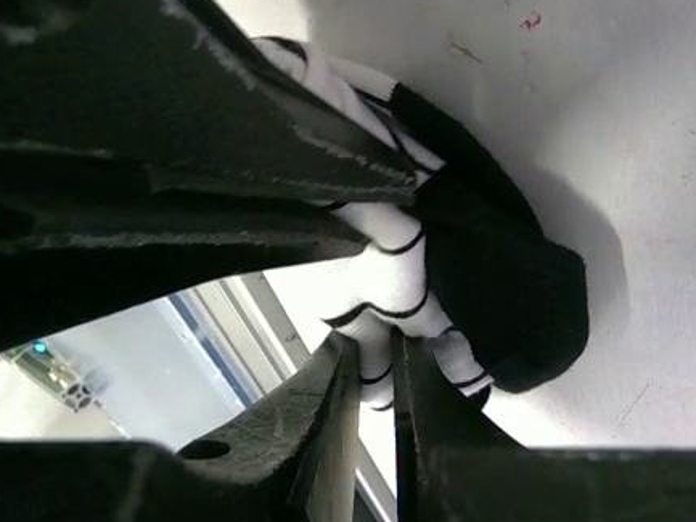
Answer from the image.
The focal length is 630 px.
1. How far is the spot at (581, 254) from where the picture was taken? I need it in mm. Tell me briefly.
Seen from the camera, the spot at (581, 254) lies at a depth of 116 mm.
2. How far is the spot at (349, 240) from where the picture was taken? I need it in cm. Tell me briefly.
The camera is separated from the spot at (349, 240) by 9.9 cm.
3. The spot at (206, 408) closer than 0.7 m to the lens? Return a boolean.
true
